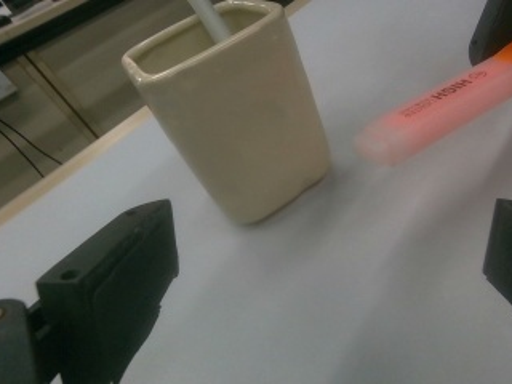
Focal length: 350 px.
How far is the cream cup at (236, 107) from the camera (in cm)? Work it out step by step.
True span: about 7.8 cm
Opposite edges: (176, 147), (302, 65)
Span in the image = sqrt((302 - 176)^2 + (147 - 65)^2) = 150 px
Depth = focal length * true span / span in the image = 350 * 7.8 / 150 = 18.2 cm
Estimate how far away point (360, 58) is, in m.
0.339
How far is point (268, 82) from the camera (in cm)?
17.1
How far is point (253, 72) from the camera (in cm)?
16.4
